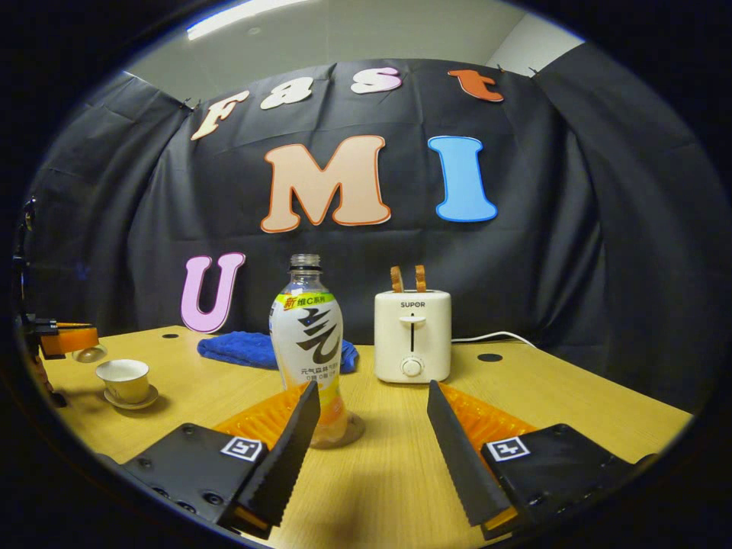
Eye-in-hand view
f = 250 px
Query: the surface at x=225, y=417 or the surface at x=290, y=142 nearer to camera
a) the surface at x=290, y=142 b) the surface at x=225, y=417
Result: b
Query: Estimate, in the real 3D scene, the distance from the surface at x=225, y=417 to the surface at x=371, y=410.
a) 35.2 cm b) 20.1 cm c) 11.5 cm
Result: b
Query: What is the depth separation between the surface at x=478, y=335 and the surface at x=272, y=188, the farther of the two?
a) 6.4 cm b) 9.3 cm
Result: b
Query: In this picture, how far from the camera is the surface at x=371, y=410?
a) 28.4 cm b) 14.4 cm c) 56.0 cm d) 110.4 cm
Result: a
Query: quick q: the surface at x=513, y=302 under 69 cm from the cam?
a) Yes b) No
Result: a
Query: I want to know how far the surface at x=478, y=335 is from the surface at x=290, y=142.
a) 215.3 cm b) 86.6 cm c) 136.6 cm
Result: b
